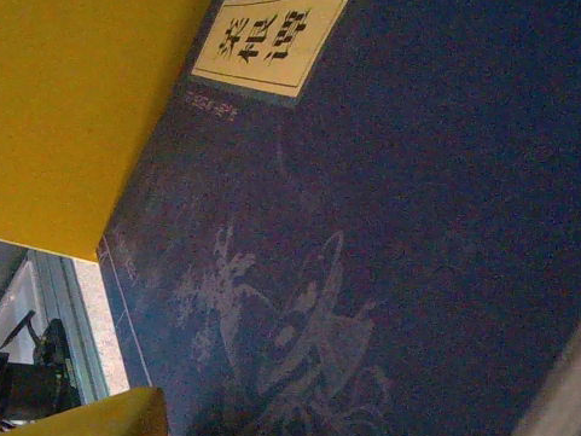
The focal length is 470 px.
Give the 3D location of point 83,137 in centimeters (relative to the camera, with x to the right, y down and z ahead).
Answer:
(-8.2, -3.2, 18.6)

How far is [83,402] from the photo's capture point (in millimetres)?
508

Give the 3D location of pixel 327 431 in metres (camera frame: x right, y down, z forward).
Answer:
(0.006, 0.036, 0.079)

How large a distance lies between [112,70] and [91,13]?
2.1cm

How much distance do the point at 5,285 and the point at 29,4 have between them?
2.525 ft

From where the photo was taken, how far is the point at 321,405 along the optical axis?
0.270ft

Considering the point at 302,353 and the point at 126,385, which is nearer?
the point at 302,353

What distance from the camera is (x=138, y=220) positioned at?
0.17 m

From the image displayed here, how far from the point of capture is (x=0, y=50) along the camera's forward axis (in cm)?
16.2

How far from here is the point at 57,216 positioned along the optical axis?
0.19 metres

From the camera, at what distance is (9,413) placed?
0.49 m

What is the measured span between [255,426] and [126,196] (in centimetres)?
12.8

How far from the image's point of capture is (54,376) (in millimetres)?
526

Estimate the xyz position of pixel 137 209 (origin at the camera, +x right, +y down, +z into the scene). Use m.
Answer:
(-0.057, -0.003, 0.175)

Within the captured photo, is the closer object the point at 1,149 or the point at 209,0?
the point at 1,149

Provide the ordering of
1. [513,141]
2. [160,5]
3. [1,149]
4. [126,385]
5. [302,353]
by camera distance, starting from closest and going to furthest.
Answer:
[513,141] → [302,353] → [1,149] → [160,5] → [126,385]

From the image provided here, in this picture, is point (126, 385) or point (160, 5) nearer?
point (160, 5)

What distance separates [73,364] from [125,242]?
1.496 ft

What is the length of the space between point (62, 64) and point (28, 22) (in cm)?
1.7

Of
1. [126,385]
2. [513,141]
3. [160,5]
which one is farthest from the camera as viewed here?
[126,385]

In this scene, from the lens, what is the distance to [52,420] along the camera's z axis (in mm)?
73

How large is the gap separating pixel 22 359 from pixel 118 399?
27.11 inches

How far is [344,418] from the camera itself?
7.7 cm
